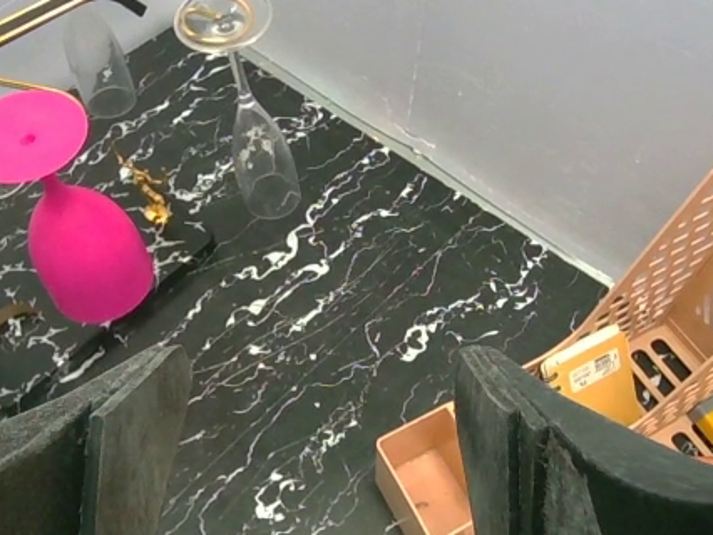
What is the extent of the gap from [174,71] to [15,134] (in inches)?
19.46

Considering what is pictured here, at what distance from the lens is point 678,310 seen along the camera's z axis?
1.967ft

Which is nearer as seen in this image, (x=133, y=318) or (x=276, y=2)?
(x=133, y=318)

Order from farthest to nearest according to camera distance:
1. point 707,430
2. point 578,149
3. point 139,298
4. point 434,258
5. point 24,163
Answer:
point 434,258
point 578,149
point 707,430
point 139,298
point 24,163

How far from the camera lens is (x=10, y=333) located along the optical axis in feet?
2.069

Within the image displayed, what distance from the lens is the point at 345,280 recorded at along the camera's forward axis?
0.670 meters

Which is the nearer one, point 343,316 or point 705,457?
point 705,457

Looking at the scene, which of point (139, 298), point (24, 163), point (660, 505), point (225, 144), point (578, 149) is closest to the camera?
point (660, 505)

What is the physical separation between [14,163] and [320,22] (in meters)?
0.479

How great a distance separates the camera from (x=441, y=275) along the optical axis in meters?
0.674

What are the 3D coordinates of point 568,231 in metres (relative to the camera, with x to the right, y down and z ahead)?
(0.221, -0.037, 0.690)

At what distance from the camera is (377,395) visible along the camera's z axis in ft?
1.962

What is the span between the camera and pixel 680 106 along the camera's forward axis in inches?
20.96

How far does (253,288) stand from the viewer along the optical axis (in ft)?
2.183

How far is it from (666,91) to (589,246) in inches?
7.50

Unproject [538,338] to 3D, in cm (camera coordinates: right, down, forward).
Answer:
(17.4, 6.8, 63.0)

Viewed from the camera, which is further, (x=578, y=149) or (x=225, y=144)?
(x=225, y=144)

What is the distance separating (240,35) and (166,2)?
54.2cm

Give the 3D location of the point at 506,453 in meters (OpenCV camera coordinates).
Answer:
(0.026, 0.032, 0.112)

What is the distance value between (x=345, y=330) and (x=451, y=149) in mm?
253

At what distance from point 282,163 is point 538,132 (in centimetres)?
25.3

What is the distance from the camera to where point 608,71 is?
1.835ft

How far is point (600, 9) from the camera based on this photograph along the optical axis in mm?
534
